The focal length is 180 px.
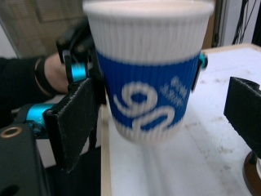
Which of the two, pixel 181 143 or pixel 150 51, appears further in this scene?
pixel 181 143

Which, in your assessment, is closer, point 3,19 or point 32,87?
point 32,87

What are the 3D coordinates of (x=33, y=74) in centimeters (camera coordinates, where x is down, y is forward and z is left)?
(-3.6, 28.9, 14.9)

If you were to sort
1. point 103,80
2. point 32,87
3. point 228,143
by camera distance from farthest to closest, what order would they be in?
point 32,87 > point 228,143 > point 103,80

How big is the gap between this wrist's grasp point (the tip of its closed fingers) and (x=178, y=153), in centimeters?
18.7

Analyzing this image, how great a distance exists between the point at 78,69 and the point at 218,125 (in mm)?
272

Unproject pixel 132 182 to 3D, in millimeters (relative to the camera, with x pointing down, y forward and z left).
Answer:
(116, 244, -3)

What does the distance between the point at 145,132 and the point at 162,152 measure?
0.175m

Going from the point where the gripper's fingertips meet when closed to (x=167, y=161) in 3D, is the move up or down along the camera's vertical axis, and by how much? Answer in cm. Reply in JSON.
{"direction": "down", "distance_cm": 8.9}

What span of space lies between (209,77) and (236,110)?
1.305 feet

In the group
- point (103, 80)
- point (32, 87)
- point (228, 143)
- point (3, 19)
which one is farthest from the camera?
point (3, 19)

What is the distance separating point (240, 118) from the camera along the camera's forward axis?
0.294 feet

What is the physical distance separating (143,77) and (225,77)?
41.6 centimetres

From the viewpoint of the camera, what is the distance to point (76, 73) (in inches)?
5.15

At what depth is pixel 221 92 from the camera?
15.30 inches

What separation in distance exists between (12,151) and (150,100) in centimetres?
7.1

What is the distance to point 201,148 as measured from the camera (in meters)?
0.271

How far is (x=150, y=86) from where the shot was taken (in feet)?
0.339

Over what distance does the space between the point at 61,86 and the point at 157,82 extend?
0.211 m

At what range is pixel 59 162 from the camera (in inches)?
3.04

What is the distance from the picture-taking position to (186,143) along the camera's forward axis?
0.285m

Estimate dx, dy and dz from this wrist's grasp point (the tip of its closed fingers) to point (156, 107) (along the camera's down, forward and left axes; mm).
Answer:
(0, 1, 3)

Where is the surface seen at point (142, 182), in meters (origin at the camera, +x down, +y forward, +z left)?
(0.116, 0.242, -0.017)

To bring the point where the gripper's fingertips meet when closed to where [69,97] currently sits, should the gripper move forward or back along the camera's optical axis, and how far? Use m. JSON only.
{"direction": "back", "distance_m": 0.028}

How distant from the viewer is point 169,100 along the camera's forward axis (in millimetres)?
109

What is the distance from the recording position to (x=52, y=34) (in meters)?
2.103

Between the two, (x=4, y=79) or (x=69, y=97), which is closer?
(x=69, y=97)
